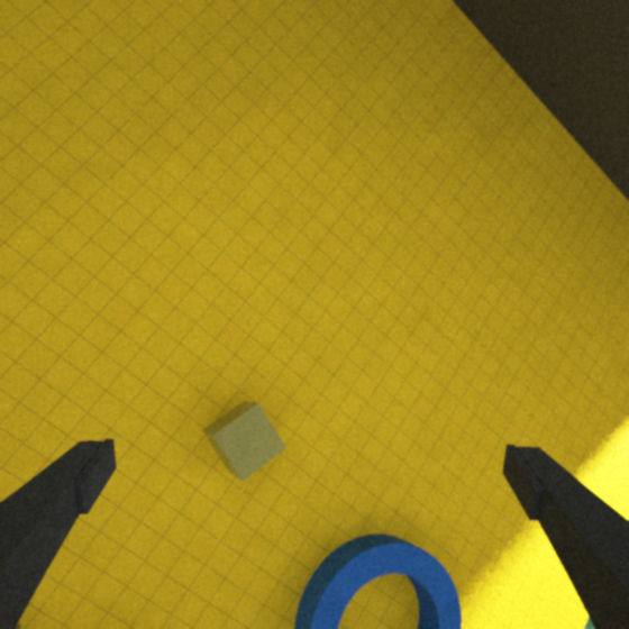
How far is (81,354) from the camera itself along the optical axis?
321 millimetres

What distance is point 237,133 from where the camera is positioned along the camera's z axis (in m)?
0.37

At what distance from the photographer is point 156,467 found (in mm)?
331

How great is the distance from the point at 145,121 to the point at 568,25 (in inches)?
12.86

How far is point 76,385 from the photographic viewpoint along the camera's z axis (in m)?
0.32

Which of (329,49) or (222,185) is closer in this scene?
(222,185)

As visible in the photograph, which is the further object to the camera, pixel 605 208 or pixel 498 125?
pixel 605 208

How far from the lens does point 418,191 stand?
42.6cm

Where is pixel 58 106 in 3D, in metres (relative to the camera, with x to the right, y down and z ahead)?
(-0.155, -0.126, 0.331)

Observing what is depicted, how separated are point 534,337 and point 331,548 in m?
0.24

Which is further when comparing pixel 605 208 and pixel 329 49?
pixel 605 208

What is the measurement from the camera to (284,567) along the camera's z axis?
354 millimetres

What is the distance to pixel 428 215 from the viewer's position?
427 mm

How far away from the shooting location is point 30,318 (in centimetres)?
31.3

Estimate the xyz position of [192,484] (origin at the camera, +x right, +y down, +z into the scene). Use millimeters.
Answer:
(-75, 105, 338)

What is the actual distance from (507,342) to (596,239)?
0.14m

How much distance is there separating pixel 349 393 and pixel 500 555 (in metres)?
0.18
